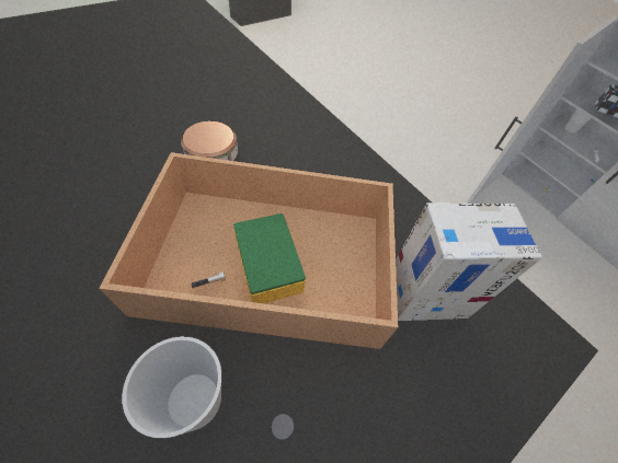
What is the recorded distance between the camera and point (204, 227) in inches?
18.91

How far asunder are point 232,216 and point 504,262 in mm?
349

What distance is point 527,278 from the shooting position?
1.31m

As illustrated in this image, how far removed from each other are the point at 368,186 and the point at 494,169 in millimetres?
1131

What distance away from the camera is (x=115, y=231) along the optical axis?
470 mm

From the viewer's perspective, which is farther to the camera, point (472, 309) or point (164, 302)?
point (472, 309)

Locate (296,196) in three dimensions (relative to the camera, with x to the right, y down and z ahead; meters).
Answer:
(-0.018, -0.051, 0.491)

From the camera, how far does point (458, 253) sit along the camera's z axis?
30.0 cm

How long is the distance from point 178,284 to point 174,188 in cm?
13.3

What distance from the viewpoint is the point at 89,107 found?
0.61 metres

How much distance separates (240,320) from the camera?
14.70 inches

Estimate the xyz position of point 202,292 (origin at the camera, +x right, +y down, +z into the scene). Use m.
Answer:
(-0.132, 0.076, 0.424)

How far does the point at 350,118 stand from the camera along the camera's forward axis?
1.81 meters

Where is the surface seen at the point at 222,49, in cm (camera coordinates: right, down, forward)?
(-19.1, -40.4, 75.9)

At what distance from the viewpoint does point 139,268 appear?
0.41 m

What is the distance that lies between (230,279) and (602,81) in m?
1.67

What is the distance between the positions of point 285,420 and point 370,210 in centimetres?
29.2

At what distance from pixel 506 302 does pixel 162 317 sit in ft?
1.43

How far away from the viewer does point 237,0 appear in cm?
218.2
